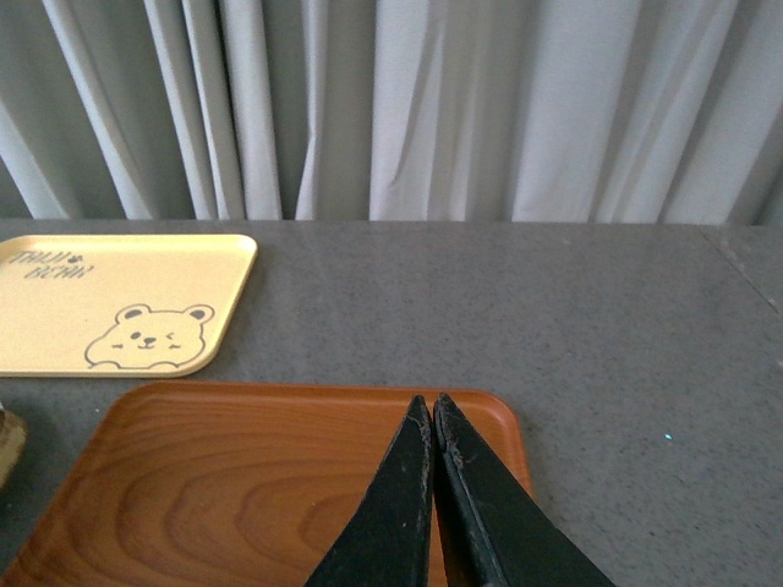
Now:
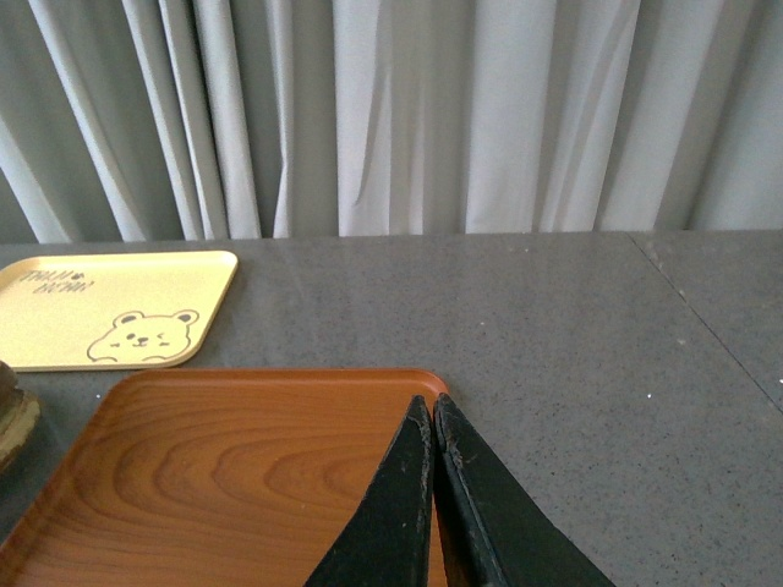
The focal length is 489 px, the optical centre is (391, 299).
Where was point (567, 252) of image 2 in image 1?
[630, 247]
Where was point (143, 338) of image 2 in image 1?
[150, 338]
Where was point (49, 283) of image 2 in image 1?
[43, 266]
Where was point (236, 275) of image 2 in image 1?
[256, 264]
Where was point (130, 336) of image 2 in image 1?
[135, 336]
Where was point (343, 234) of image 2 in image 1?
[374, 217]
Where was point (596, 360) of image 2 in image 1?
[683, 383]
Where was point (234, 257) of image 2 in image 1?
[252, 242]
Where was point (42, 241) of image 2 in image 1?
[36, 216]
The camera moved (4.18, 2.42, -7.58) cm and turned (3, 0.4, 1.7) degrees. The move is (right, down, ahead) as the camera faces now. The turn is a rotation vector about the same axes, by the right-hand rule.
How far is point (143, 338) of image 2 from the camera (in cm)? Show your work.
Same point in image 1: (150, 338)
Lens distortion: small
Corrected for the turn = (150, 338) rotated by (-3, -0.4, -1.7) degrees = (146, 371)
Disparity in y = 371 - 338 = 33 px
Pixels from centre = 371 - 299 = 72 px
Depth = (focal length · move down - pixels from centre · move ahead) / disparity = (489 · 2.42 - 72 · (-7.58)) / 33 = (1183.38 - (-545.76)) / 33 = 1729.14 / 33 = 52.4 cm
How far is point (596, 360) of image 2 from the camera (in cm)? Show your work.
Same point in image 1: (683, 383)
Lens distortion: small
Corrected for the turn = (683, 383) rotated by (-3, -0.4, -1.7) degrees = (684, 400)
Disparity in x = 684 - 596 = 88 px
Pixels from centre = 684 - 391 = 293 px
Depth = (focal length · move right - pixels from centre · move ahead) / disparity = (489 · 4.18 - 293 · (-7.58)) / 88 = (2044.02 - (-2220.94)) / 88 = 4264.96 / 88 = 48.5 cm
